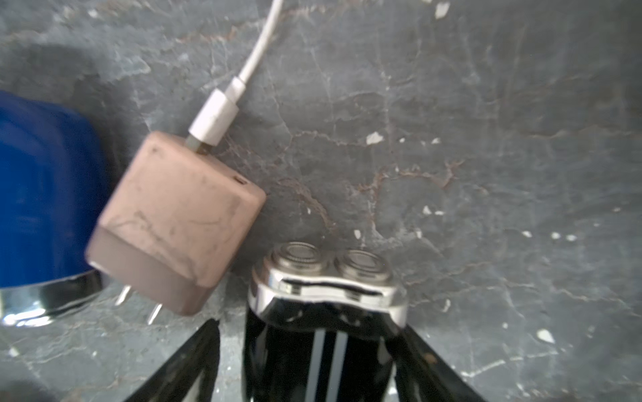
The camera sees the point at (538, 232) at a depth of 101 mm.
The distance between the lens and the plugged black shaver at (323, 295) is 70 mm.
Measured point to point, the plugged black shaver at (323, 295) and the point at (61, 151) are 91 mm apart.
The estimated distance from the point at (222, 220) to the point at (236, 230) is 5 mm.
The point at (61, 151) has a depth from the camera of 69 mm.
